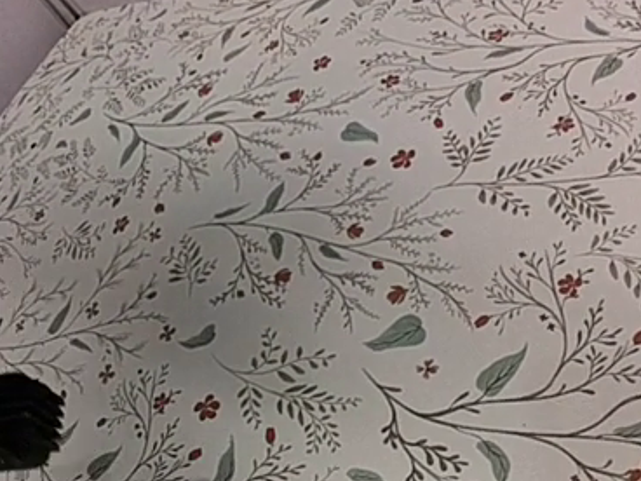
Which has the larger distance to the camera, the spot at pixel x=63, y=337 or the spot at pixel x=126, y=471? The spot at pixel x=63, y=337
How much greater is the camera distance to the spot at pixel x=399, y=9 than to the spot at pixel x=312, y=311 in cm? 13.4cm
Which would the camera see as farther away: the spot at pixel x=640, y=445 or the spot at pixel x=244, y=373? The spot at pixel x=244, y=373
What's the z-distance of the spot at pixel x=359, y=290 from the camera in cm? 34.4cm
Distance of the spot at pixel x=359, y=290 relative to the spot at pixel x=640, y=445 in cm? 17.7cm
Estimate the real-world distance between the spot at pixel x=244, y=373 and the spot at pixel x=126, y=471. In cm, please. 9.9cm
